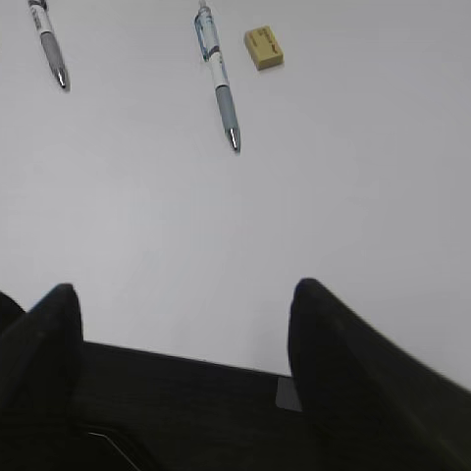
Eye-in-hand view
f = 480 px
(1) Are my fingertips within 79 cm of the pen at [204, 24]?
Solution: yes
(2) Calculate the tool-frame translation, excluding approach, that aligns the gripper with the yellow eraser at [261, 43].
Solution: Move the gripper 2.6 in to the right and 1.6 in up.
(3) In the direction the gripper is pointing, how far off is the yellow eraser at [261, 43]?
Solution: Around 12.0 in to go.
